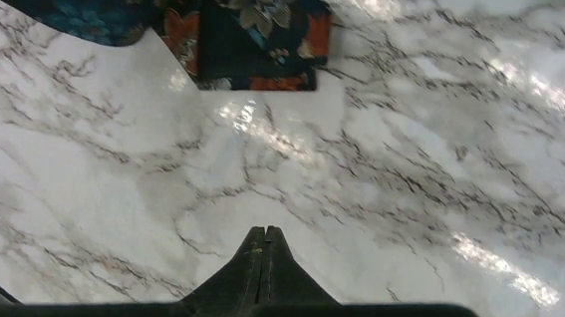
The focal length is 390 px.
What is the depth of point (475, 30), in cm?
15.8
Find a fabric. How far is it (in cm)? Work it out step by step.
Position in the image: (234, 8)
Edge pixels: (33, 16), (330, 16)
Span in the image = 330 - 33 = 297 px
Real span ≈ 12.0 cm
Distance from the camera = focal length · real span / span in the image = 390 · 12.0 / 297 = 15.8 cm
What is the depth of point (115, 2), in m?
0.16
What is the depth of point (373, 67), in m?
0.17
